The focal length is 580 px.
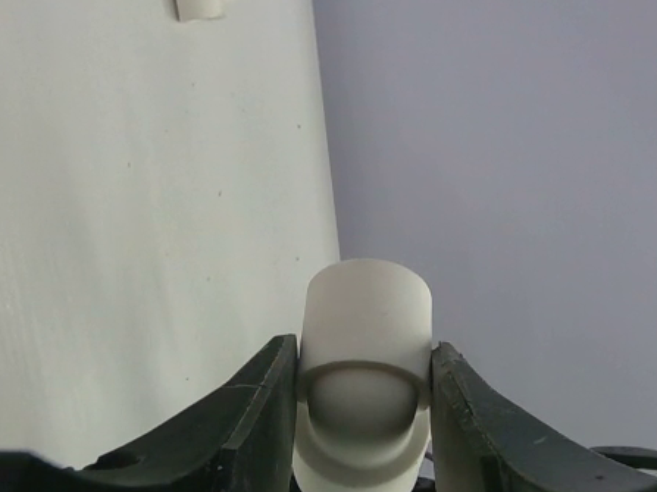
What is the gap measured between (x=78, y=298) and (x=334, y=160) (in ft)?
1.73

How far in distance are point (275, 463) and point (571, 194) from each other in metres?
0.70

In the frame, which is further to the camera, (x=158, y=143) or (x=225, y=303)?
(x=225, y=303)

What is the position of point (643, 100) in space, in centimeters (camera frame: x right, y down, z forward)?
(37.7, -17.4, 67.6)

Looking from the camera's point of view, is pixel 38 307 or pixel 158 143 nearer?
pixel 38 307

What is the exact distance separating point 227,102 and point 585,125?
449 millimetres

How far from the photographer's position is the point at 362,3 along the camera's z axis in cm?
76.3

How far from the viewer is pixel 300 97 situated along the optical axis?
0.67 m

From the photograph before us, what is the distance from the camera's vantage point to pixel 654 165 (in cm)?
68.2

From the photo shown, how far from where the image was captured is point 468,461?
0.266ft

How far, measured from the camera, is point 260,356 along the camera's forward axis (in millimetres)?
130

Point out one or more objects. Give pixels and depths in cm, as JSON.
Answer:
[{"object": "white plastic fitting", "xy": [365, 322], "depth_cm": 13.4}]

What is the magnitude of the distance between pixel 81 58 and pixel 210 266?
0.586ft

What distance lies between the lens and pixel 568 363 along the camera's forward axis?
750 mm

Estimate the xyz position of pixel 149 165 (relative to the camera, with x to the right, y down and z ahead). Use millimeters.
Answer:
(-119, -53, 392)

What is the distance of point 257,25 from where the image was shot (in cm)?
57.3

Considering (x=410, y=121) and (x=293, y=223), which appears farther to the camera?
(x=410, y=121)

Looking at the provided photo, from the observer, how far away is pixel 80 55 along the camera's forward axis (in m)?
0.34
